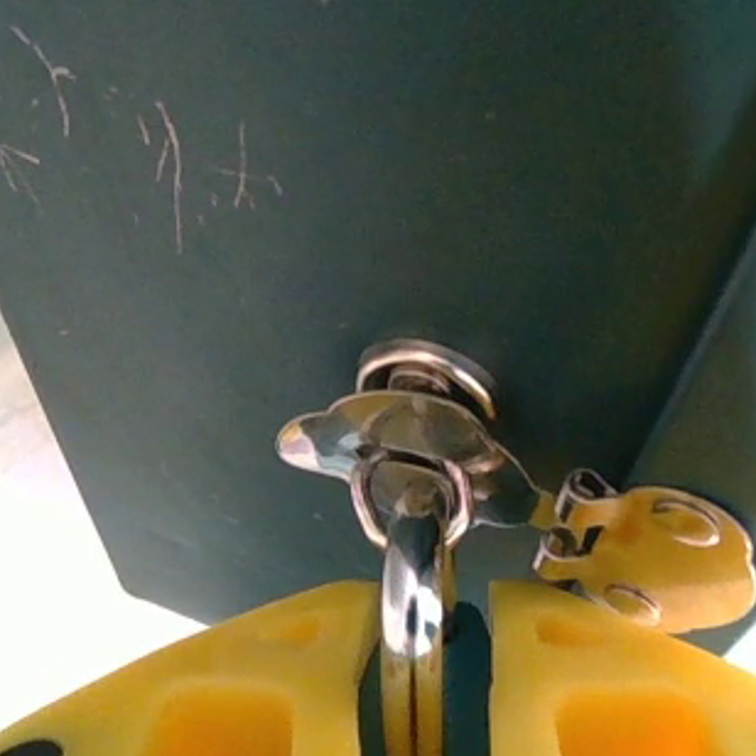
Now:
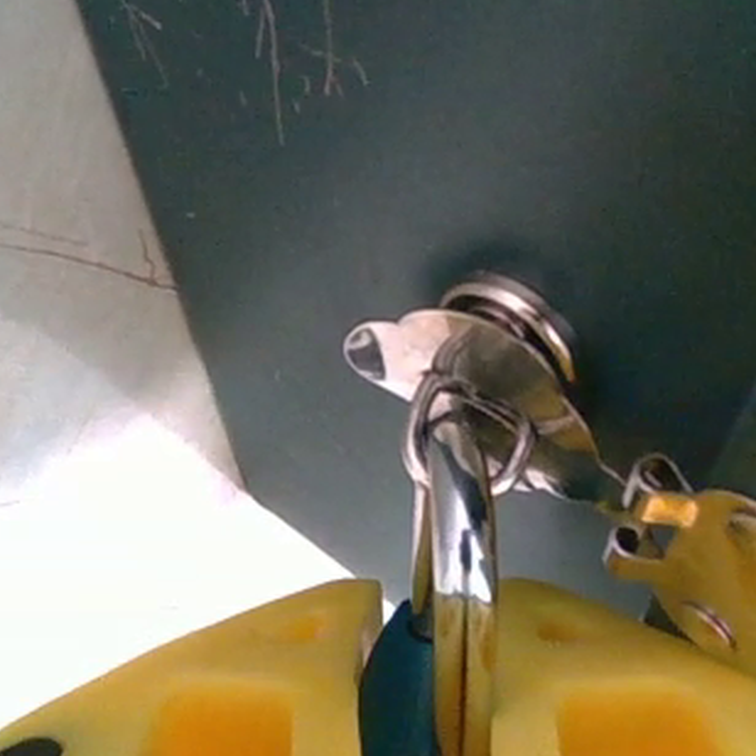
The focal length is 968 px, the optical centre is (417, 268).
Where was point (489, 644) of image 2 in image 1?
moved
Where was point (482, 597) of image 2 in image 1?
moved
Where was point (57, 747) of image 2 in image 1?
on the gripper
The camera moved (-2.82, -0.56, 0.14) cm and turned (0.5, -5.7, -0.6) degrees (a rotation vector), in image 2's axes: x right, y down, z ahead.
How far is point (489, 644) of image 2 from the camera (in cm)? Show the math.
Match in image 1: it moved, so can't triangulate
Depth by eye ≈ 6.8 cm
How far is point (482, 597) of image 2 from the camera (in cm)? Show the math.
Match in image 1: it moved, so can't triangulate
Depth by eye ≈ 6.8 cm
